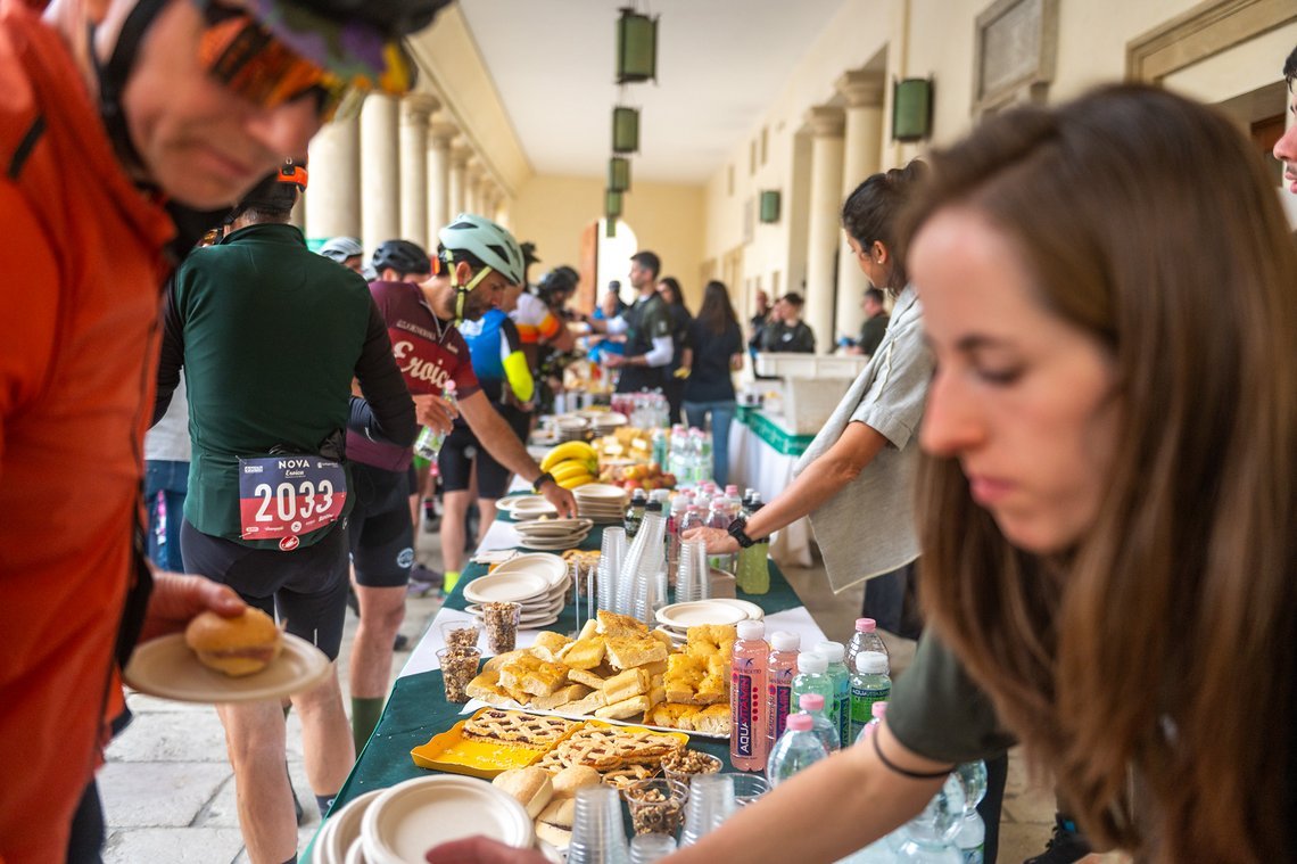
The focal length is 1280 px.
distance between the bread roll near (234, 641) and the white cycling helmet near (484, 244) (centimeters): 222.5
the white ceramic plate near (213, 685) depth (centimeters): 141.0
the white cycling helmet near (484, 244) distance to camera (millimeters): 3530
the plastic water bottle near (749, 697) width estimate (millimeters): 52
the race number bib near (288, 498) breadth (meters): 0.210
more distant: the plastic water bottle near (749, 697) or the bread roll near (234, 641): plastic water bottle
